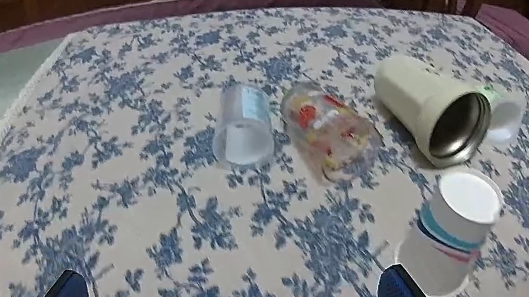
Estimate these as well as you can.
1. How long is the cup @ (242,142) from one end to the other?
I'd say 3.4 inches.
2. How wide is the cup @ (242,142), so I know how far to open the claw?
About 2.0 inches.
